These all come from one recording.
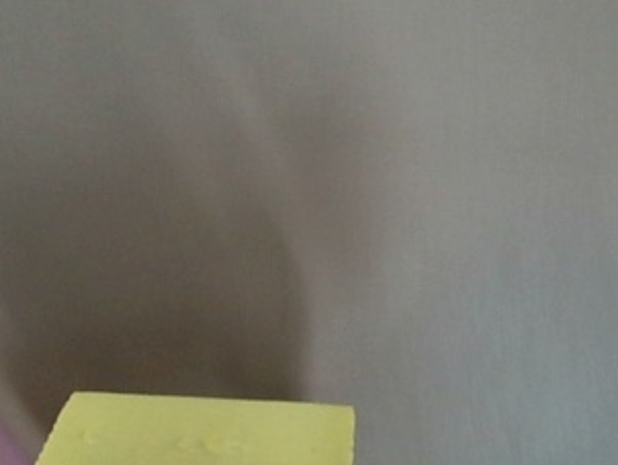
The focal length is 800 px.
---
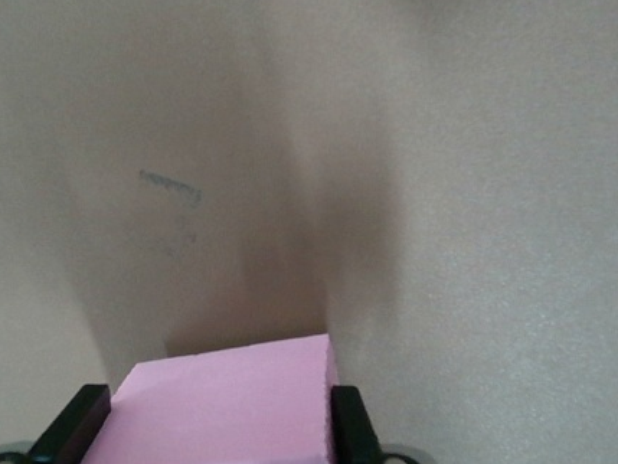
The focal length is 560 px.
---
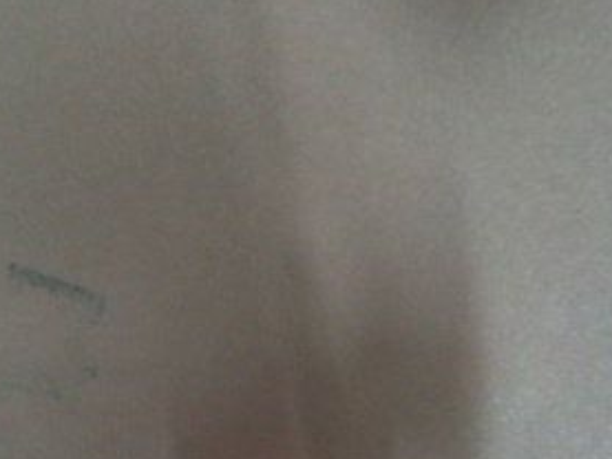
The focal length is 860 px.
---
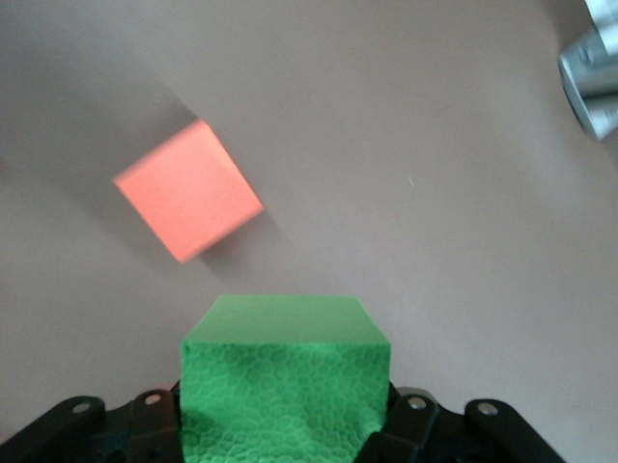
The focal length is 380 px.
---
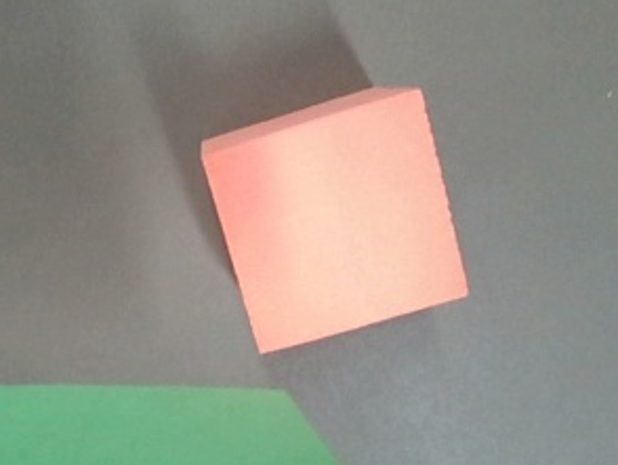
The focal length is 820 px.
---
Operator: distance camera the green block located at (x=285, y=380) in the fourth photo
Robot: Approximately 98mm
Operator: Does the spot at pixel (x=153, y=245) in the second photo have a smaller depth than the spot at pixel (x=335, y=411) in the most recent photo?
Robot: Yes
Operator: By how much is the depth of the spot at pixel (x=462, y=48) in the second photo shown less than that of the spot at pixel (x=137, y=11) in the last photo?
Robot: 118mm
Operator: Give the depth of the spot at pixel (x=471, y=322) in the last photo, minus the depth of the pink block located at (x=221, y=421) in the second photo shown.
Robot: 174mm
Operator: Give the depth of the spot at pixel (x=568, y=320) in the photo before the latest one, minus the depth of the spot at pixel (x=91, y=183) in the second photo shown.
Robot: 208mm
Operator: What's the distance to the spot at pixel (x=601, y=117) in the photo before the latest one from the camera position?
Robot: Approximately 327mm
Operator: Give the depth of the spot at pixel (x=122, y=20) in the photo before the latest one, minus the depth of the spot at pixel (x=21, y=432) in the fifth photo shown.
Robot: 121mm
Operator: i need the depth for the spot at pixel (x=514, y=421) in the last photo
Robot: Approximately 311mm
